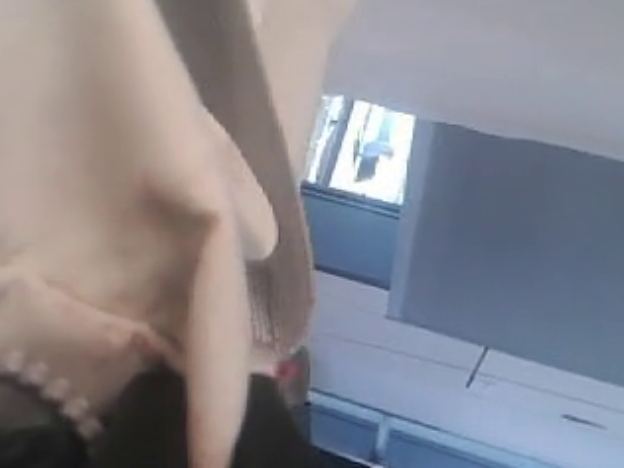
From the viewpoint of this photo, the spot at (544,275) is 1.96 m away.
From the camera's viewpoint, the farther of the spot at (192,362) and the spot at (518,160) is the spot at (518,160).
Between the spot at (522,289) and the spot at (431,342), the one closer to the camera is the spot at (522,289).
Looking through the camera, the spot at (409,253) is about 2.03 m away.
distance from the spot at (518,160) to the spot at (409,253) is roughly 0.46 m
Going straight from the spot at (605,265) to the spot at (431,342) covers 0.88 m.
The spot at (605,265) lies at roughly 1.86 m from the camera.
